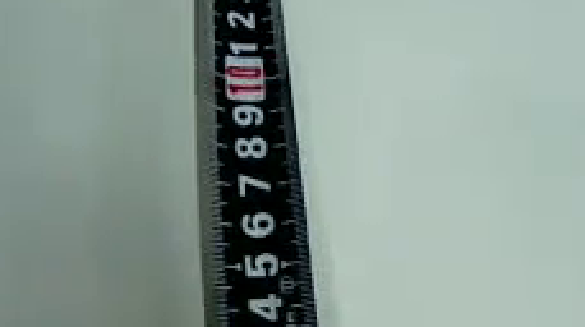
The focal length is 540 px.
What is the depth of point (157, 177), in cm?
14.7
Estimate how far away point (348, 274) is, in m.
0.139
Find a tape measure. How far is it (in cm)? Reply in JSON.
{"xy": [264, 318], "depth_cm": 12.1}
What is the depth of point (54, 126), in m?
0.153
